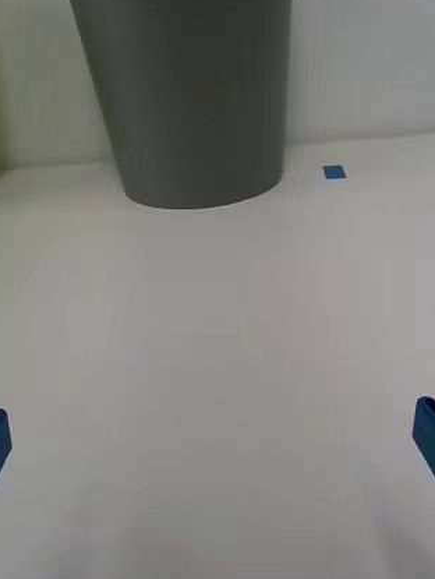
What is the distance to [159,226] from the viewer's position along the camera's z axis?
45.0 cm

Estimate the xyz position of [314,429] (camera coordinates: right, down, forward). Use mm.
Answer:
(42, 60, 241)

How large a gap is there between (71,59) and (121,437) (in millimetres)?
468

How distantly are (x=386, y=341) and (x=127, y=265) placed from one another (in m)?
0.189

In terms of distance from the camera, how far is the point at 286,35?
44.9 centimetres

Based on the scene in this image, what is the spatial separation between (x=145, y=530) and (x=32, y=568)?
0.134 feet

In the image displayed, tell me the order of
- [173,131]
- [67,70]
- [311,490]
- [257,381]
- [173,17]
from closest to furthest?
[311,490], [257,381], [173,17], [173,131], [67,70]

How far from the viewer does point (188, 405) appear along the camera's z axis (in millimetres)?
261

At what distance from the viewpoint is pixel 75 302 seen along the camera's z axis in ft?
1.159

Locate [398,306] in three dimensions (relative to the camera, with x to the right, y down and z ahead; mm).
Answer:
(104, 9, 317)

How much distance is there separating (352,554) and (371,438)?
5.5cm

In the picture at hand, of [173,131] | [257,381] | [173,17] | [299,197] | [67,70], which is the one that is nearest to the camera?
[257,381]

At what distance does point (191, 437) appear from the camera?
0.243 metres

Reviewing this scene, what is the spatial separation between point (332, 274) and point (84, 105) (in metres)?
0.386

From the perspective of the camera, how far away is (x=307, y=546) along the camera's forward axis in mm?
194

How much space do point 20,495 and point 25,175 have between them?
46.4cm

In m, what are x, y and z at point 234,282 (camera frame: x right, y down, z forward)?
(0.011, -0.005, 0.357)

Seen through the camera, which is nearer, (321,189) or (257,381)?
(257,381)

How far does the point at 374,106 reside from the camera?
60.2 centimetres

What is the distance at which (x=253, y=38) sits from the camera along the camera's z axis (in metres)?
0.415

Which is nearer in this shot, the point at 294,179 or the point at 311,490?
the point at 311,490

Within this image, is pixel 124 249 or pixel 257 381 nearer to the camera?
pixel 257 381

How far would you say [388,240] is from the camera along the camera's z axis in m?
0.390
